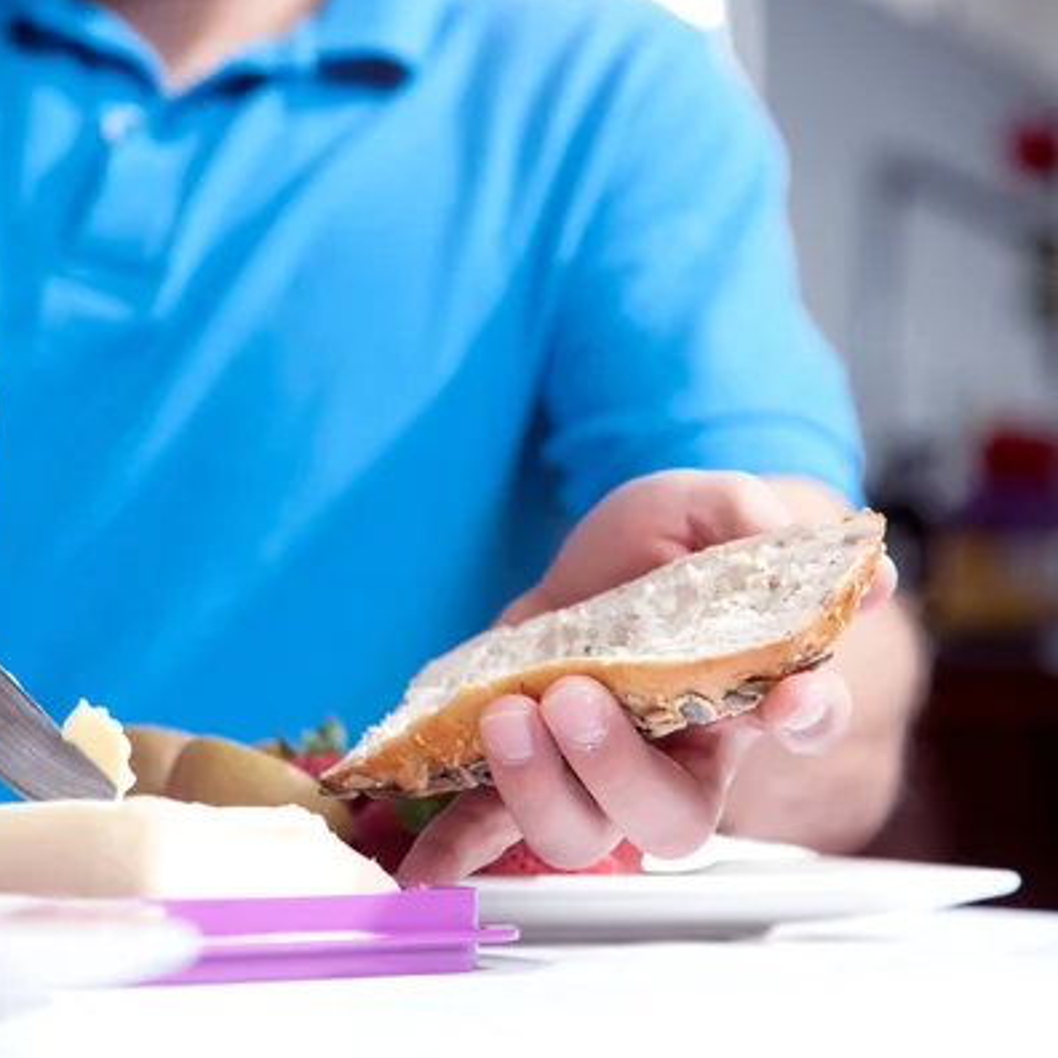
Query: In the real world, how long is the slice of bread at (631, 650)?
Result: 17 cm.
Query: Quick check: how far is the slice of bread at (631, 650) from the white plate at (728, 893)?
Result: 7 cm.
